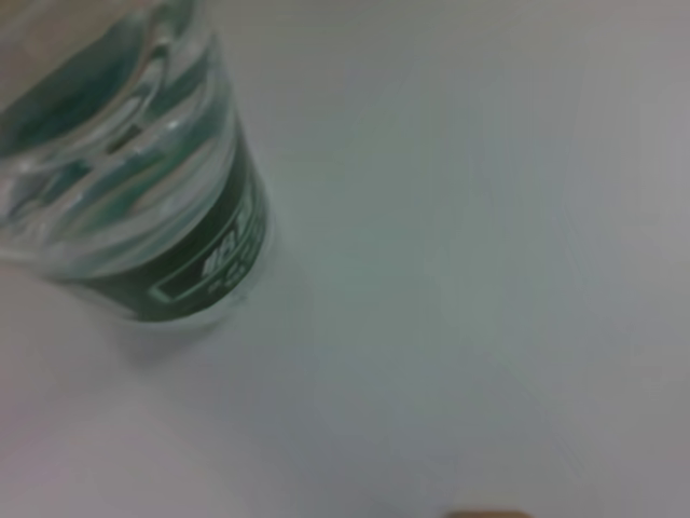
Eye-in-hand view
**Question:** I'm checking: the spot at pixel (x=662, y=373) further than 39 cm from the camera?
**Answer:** no

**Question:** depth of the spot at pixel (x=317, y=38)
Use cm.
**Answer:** approx. 22.7 cm

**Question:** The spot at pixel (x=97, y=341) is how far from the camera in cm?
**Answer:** approx. 20.4 cm

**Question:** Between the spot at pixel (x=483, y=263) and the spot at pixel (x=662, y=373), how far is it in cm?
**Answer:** approx. 6.0 cm

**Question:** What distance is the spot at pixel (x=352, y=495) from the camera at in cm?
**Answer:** approx. 19.1 cm

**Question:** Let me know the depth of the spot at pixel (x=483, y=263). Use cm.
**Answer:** approx. 20.6 cm

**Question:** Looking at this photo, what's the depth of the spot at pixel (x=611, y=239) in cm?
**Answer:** approx. 20.6 cm

